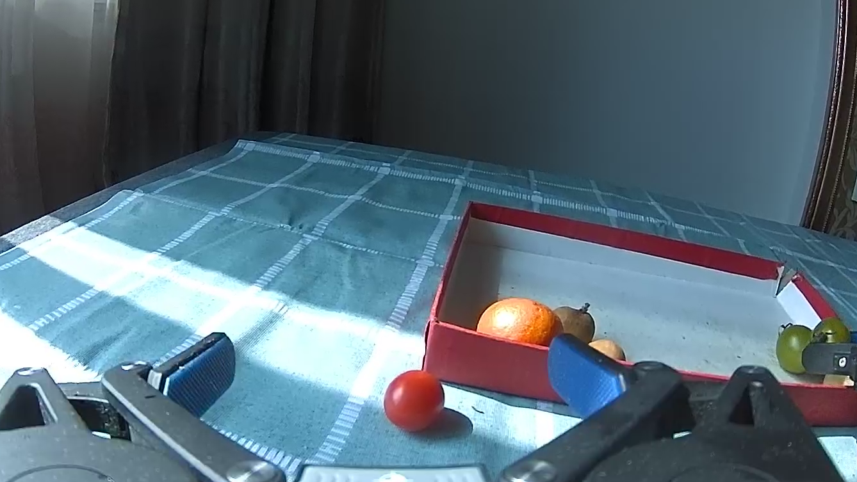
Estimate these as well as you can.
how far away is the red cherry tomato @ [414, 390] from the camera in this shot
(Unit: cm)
Around 19.1 cm.
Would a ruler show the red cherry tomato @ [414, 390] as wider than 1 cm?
Yep.
